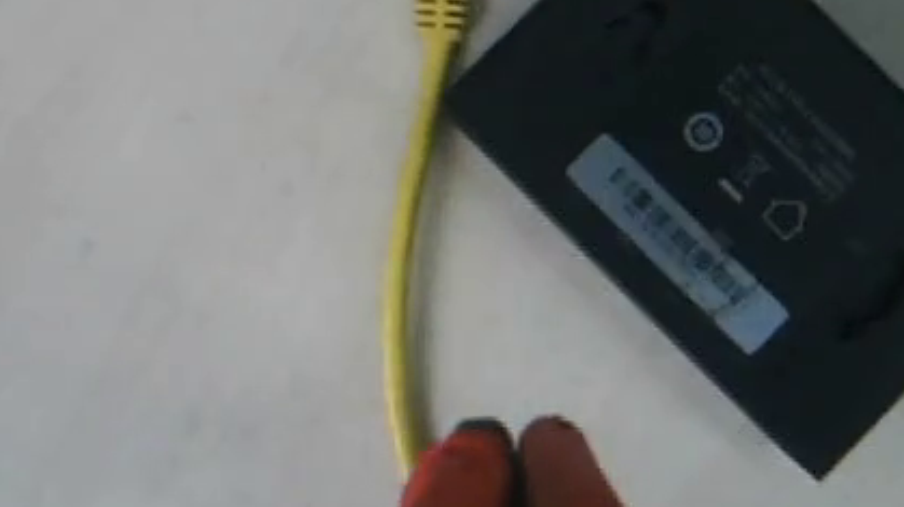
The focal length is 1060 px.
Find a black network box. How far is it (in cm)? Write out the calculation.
Location: (674, 104)
Opposite edges: (627, 292), (865, 54)
Size in the image = √((865 − 627)² + (292 − 54)²) = 337 px
Real size ≈ 5.2 cm
Depth = focal length × real size ÷ size in the image = 1060 × 5.2 ÷ 337 = 16.4 cm
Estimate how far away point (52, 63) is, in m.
0.18
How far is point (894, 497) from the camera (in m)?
0.19
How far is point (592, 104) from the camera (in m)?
0.17
